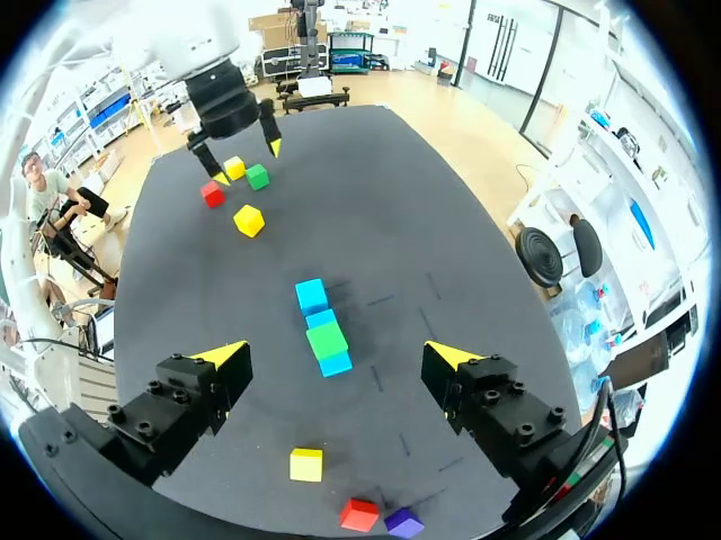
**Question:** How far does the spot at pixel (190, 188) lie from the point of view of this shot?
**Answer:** It's 38.7 centimeters away.

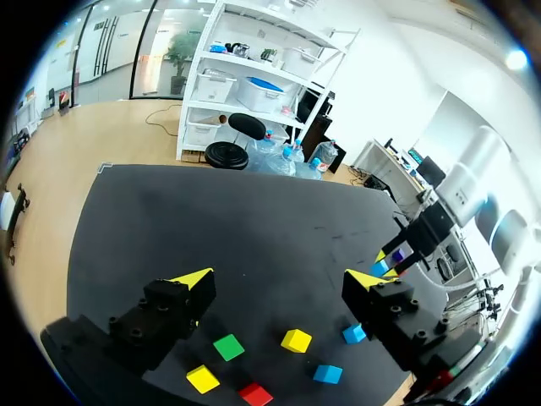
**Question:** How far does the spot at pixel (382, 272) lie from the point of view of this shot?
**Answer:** It's 33.4 centimeters away.

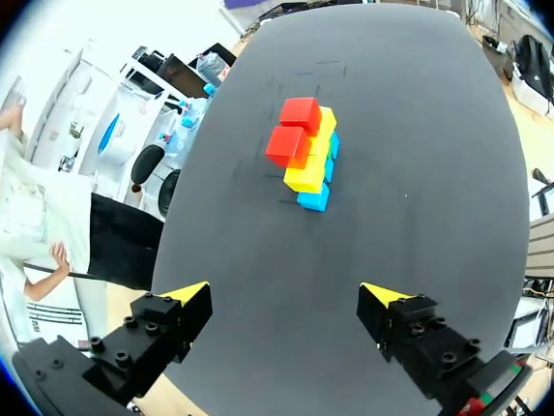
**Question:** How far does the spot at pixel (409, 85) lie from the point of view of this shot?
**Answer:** It's 24.2 centimeters away.

